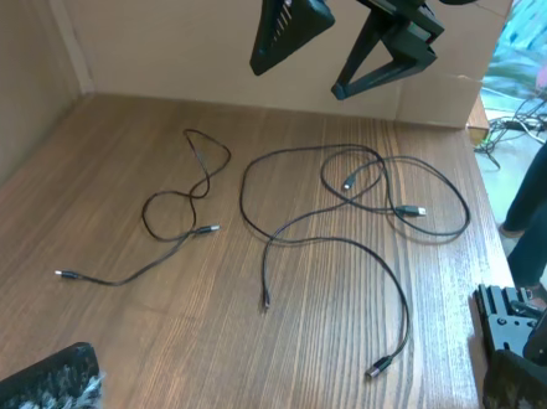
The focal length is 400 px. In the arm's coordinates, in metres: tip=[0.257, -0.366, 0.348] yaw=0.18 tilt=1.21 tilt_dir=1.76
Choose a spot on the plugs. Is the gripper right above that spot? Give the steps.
Plugs: pixel (377, 367)
Where the gripper would land: below the picture
Error right in the picture ≈ 0.091 m
Error up in the picture ≈ 0.153 m
Picture right, in the arm's axes = (cos(yaw), sin(yaw)) = (cos(0.18), sin(0.18)) = (0.984, 0.179)
Picture up, in the arm's axes = (-sin(yaw), cos(yaw)) = (-0.179, 0.984)
Move = error right × picture right + error up × picture up = 0.091 × (0.984, 0.179) + 0.153 × (-0.179, 0.984) = (0.062, 0.167) m
Target = tip + move = (0.257, -0.366) + (0.062, 0.167) = (0.319, -0.199) m
Distance to move = √(0.062² + 0.167²) = 0.178 m
Lined up (within 0.02 m)? 0.178 ≥ 0.02, so no
